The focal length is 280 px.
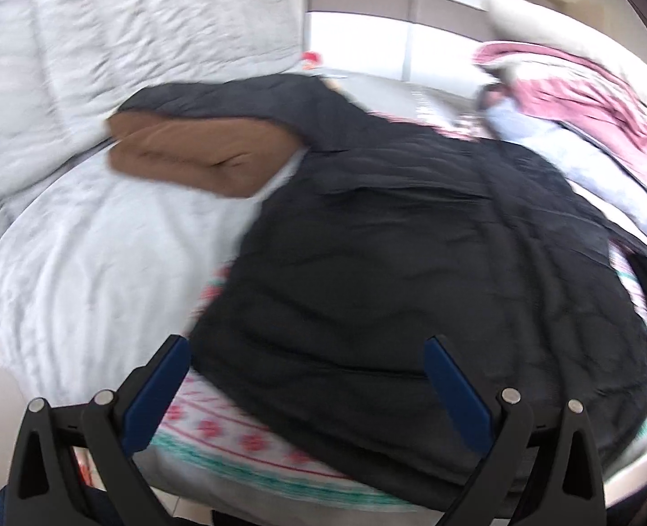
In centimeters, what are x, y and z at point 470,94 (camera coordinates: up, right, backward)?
(125.1, 112.3, -159.4)

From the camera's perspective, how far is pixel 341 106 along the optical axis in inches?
18.22

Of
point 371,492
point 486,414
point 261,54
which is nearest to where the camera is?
point 486,414

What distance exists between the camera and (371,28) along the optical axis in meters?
1.50

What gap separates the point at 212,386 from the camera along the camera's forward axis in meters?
0.15

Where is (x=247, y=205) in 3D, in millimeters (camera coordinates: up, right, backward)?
(70, -92, -329)

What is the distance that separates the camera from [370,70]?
5.606 ft

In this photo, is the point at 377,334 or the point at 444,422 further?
the point at 377,334

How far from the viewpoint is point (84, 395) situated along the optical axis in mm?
132

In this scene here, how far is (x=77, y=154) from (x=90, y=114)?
0.246 feet

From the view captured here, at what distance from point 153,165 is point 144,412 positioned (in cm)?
35.6

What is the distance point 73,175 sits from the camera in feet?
1.00

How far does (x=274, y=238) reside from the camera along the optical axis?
0.782 feet

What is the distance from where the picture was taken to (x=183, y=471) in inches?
4.61

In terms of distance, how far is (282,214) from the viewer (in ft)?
0.86

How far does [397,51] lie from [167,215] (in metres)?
2.09

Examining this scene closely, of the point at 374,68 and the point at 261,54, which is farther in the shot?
the point at 374,68

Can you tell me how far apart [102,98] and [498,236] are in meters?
0.67

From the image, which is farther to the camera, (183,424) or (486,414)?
(183,424)

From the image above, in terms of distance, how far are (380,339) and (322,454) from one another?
8.3cm

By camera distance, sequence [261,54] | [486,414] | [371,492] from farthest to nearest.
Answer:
[261,54] → [371,492] → [486,414]

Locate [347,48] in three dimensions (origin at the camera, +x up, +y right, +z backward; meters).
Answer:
(1.614, 0.214, -1.641)

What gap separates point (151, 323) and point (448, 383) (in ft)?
0.71
